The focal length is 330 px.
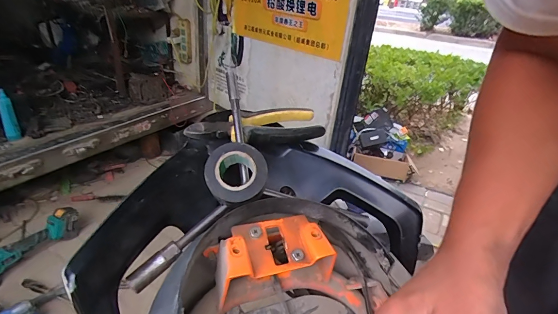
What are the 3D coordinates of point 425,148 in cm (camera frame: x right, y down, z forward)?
(104.2, -5.7, 231.1)

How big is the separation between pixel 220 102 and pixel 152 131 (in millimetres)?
405

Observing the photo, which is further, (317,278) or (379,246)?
(317,278)

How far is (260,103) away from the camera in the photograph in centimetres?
148.1

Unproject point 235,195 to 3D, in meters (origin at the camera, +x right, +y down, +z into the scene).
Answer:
(-0.038, 0.034, 0.288)

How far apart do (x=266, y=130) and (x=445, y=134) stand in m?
2.52

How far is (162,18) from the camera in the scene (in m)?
1.88

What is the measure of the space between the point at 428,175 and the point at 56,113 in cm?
203.7

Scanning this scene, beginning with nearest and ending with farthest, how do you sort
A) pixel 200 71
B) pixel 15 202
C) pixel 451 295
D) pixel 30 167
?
pixel 451 295
pixel 30 167
pixel 15 202
pixel 200 71

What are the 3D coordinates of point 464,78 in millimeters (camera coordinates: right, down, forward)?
(1312, -554, 2302)

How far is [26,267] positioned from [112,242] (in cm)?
113.4

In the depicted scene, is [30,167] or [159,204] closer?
[159,204]

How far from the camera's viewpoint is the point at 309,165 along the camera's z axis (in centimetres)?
38.0

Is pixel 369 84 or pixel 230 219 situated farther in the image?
pixel 369 84

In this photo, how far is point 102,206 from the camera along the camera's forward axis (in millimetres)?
1396

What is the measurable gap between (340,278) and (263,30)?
4.037ft

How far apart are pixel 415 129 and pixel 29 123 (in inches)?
93.07

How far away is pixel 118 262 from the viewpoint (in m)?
0.25

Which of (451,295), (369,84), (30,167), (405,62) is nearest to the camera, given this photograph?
(451,295)

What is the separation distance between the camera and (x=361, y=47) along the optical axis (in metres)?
1.13

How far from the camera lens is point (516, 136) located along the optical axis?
27.1 centimetres

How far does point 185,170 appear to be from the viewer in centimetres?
30.8

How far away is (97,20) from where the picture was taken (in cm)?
161.5
